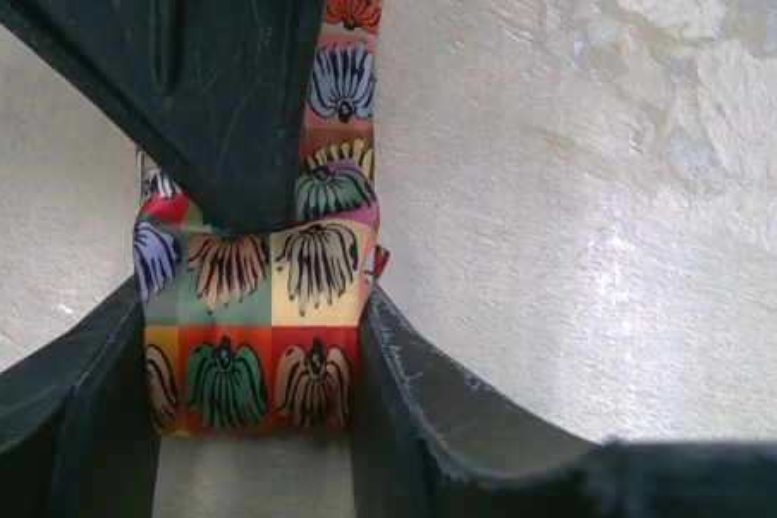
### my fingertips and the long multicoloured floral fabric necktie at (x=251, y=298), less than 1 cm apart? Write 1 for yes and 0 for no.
0

